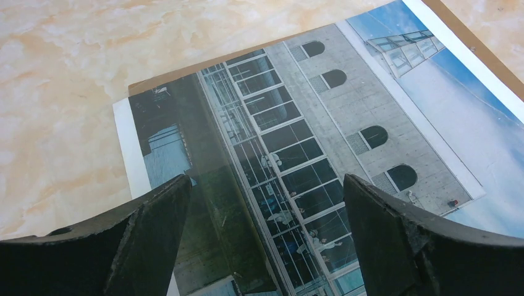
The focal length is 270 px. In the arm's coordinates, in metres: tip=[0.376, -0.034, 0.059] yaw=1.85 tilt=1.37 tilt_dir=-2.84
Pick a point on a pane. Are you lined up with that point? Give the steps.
Pane: pixel (277, 115)
Going straight down, the gripper lands at: (269, 201)
Offset right in the picture ≈ 0.006 m
Offset up in the picture ≈ 0.068 m
Picture right, in the arm's axes = (cos(yaw), sin(yaw)) = (cos(1.85), sin(1.85)) = (-0.276, 0.961)
Picture up, in the arm's axes = (-sin(yaw), cos(yaw)) = (-0.961, -0.276)
Move = offset right * picture right + offset up * picture up = 0.006 * (-0.276, 0.961) + 0.068 * (-0.961, -0.276) = (-0.067, -0.013) m
Goal = tip + move = (0.376, -0.034) + (-0.067, -0.013) = (0.309, -0.047) m
Length of the move = sqrt((-0.067)^2 + (-0.013)^2) = 0.068 m
Lined up (within 0.02 m)? 0.068 >= 0.02, so no
